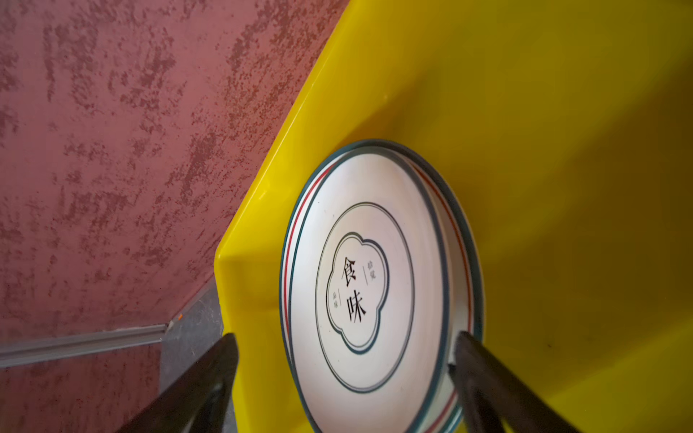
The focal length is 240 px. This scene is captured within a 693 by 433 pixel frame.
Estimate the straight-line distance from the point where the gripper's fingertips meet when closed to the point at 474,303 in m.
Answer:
0.064

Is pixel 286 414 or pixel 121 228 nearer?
pixel 286 414

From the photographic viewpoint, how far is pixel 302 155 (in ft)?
0.718

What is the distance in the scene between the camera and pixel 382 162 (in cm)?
17.0

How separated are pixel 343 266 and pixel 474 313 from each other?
11.1 cm

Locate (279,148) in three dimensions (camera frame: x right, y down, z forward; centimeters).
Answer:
(-5.2, -4.9, 20.5)

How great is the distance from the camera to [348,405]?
0.167m

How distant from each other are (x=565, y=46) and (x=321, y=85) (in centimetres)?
16.5

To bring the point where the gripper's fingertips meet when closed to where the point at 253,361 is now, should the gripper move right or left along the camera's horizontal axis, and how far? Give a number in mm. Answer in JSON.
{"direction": "left", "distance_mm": 74}

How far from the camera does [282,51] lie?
0.712ft

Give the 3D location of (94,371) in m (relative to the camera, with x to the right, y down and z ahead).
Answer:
(-0.611, 0.372, 0.597)

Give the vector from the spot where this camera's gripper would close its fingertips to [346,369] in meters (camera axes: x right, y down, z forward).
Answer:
(0.005, 0.061, 0.088)

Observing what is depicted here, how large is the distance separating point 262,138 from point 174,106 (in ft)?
0.286

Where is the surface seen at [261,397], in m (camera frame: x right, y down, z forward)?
(-0.063, 0.137, 0.190)

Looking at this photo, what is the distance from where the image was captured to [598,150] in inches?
5.54

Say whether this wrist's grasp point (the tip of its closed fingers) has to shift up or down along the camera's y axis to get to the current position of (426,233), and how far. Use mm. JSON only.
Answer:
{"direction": "up", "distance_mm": 38}

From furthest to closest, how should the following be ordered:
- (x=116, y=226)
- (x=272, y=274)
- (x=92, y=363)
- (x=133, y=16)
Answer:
(x=92, y=363) → (x=116, y=226) → (x=272, y=274) → (x=133, y=16)

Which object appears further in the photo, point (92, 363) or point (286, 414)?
point (92, 363)

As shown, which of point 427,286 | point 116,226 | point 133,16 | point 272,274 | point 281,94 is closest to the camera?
point 427,286

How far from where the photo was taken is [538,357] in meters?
0.142

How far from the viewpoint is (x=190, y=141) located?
25.9cm

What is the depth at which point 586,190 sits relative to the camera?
5.56 inches

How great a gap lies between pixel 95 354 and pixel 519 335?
909mm

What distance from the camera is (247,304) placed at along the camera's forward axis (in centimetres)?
24.0

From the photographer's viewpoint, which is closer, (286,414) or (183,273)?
(286,414)

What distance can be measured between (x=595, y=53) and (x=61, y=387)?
1.007m

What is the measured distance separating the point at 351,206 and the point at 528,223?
121 mm
